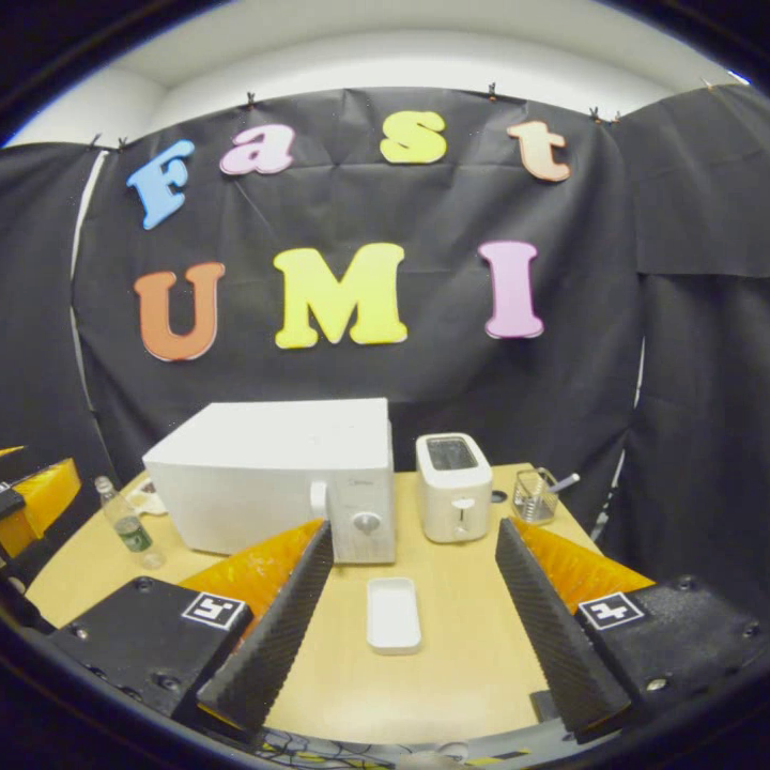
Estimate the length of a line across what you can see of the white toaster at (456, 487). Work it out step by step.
Physical span: about 12.7 cm
Edges: (420, 490), (490, 485)
Span in the image = sqrt((490 - 420)^2 + (490 - 485)^2) = 70 px
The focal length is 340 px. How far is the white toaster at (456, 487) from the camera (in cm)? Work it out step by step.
Distance from the camera = focal length * physical span / span in the image = 340 * 12.7 / 70 = 61.7 cm
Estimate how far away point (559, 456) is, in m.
1.019
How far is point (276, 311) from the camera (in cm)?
89.6
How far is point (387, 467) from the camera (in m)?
0.474
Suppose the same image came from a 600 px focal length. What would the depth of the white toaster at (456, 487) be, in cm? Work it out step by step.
Distance from the camera = focal length * physical span / span in the image = 600 * 12.7 / 70 = 108.9 cm
